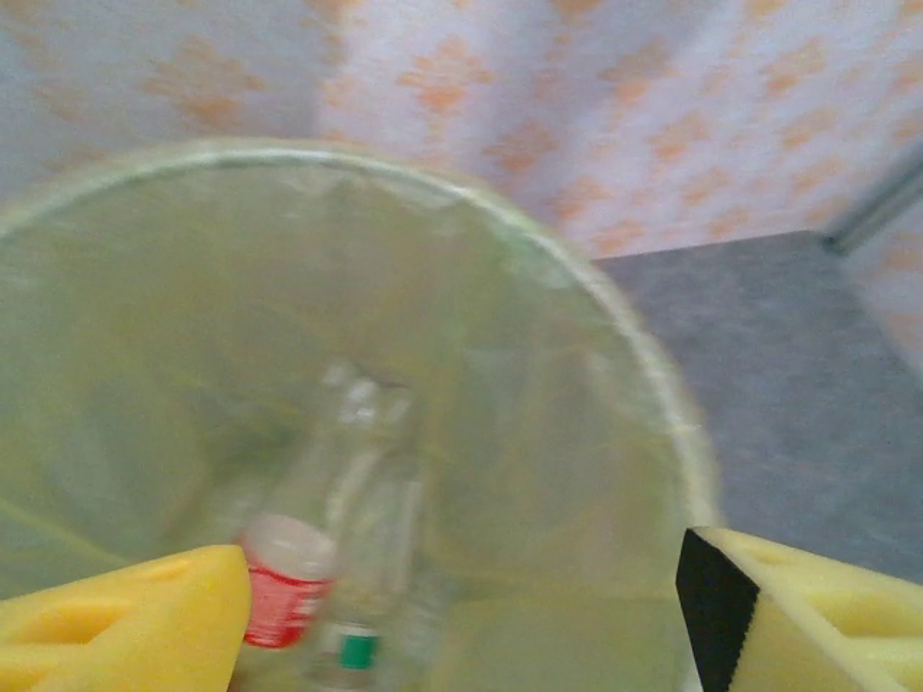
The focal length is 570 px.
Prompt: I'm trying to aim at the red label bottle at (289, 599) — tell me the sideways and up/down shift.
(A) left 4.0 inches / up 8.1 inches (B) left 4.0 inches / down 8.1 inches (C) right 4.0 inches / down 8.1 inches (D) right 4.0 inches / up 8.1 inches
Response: B

